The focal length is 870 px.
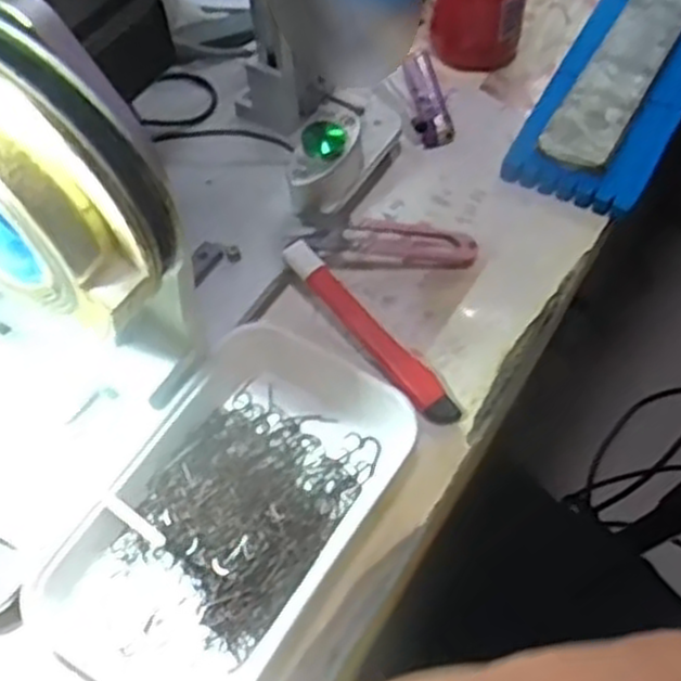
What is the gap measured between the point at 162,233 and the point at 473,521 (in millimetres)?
446

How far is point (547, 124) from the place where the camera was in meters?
0.494

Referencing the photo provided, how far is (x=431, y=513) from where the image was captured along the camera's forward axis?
393 mm

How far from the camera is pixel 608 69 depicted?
50.9cm

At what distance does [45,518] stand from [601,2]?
1.502ft

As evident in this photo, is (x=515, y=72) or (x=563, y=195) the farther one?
(x=515, y=72)

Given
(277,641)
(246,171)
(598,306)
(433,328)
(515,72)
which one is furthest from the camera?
(598,306)

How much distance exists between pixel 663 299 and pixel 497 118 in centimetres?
95.2

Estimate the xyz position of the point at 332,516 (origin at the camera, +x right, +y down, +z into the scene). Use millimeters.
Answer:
(-4, 80, 392)

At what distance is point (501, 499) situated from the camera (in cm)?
66.8

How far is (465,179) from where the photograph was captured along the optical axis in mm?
499

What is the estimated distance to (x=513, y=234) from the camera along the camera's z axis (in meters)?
0.483

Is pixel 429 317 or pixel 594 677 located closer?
pixel 594 677

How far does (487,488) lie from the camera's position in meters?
0.671

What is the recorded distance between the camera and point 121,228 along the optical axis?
0.952 feet

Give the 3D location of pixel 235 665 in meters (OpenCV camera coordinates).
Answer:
(-0.044, 0.136, 0.360)

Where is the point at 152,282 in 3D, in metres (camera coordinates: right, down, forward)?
(-0.067, -0.020, 0.310)

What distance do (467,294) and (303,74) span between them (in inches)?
5.99

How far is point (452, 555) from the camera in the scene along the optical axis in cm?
68.7

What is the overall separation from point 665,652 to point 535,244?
252mm

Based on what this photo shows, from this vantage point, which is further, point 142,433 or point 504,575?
point 504,575

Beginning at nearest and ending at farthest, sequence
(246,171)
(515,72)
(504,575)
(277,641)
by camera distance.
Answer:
(277,641) → (246,171) → (515,72) → (504,575)

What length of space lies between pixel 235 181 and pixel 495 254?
0.490ft
